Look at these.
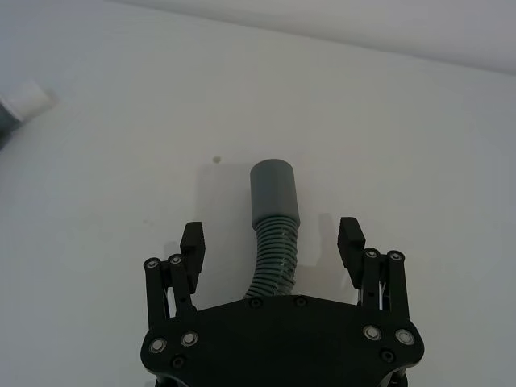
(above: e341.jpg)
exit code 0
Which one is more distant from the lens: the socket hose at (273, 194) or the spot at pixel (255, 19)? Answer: spot at pixel (255, 19)
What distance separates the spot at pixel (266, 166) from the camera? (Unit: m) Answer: 0.191
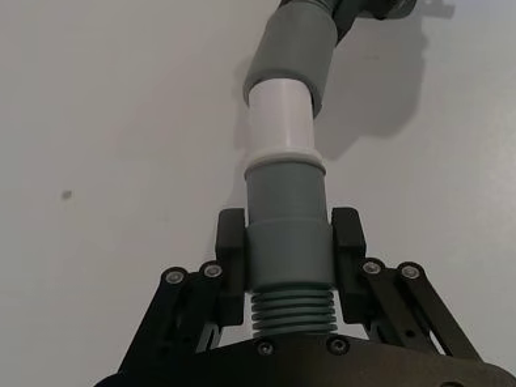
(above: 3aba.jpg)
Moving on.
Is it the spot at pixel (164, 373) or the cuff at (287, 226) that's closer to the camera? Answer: spot at pixel (164, 373)
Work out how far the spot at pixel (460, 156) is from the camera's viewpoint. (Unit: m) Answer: 0.250
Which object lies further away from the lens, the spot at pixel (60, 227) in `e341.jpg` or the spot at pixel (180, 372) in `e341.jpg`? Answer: spot at pixel (60, 227) in `e341.jpg`
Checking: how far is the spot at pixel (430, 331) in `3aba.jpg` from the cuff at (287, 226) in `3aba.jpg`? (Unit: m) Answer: 0.048
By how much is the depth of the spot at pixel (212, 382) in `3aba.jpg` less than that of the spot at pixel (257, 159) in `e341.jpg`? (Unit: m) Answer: 0.131
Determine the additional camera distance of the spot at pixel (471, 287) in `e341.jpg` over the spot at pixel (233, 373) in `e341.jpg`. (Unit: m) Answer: 0.088
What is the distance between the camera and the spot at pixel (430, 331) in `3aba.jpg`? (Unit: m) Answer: 0.135
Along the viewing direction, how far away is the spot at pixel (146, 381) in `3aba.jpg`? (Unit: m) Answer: 0.110
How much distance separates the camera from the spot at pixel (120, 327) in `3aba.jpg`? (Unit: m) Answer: 0.256
